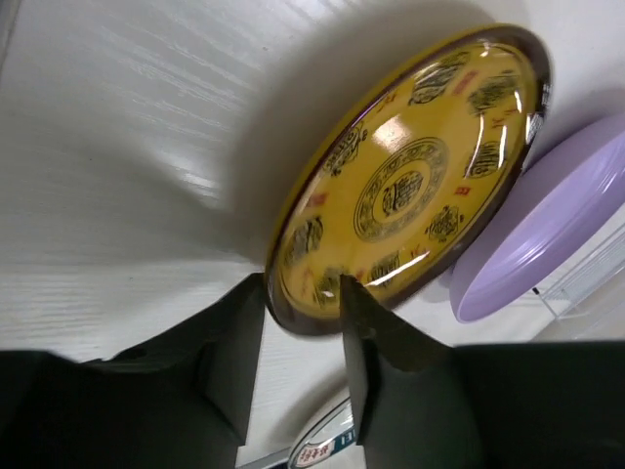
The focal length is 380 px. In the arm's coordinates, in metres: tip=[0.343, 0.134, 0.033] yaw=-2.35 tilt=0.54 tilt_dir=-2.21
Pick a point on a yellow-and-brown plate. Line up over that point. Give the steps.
Yellow-and-brown plate: at (413, 173)
Where the gripper would land: (293, 271)
Gap right in the picture ≈ 0.063 m
Gap up in the picture ≈ 0.019 m
Picture right, in the arm's axes = (cos(yaw), sin(yaw)) = (cos(-2.35), sin(-2.35)) = (-0.703, -0.711)
Picture up, in the arm's axes = (-sin(yaw), cos(yaw)) = (0.711, -0.703)
Move = gap right · picture right + gap up · picture up = 0.063 · (-0.703, -0.711) + 0.019 · (0.711, -0.703) = (-0.031, -0.058) m
New position = tip + move = (0.343, 0.134) + (-0.031, -0.058) = (0.312, 0.076) m
Distance to move = √((-0.031)² + (-0.058)²) = 0.066 m
Lined up to begin with (within 0.02 m)? 0.066 ≥ 0.02, so no
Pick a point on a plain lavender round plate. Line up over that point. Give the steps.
Plain lavender round plate: at (559, 204)
Where the gripper would land: (293, 271)
Gap right in the picture ≈ 0.249 m
Gap up in the picture ≈ -0.089 m, ignoring height (the point only appears above the landing spot because of the viewpoint)
Picture right, in the arm's axes = (cos(yaw), sin(yaw)) = (cos(-2.35), sin(-2.35)) = (-0.703, -0.711)
Picture up, in the arm's axes = (-sin(yaw), cos(yaw)) = (0.711, -0.703)
Move = gap right · picture right + gap up · picture up = 0.249 · (-0.703, -0.711) + (-0.089) · (0.711, -0.703) = (-0.238, -0.114) m
New position = tip + move = (0.343, 0.134) + (-0.238, -0.114) = (0.105, 0.020) m
Distance to move = √((-0.238)² + (-0.114)²) = 0.264 m
Lined up to begin with (within 0.02 m)? 0.264 ≥ 0.02, so no
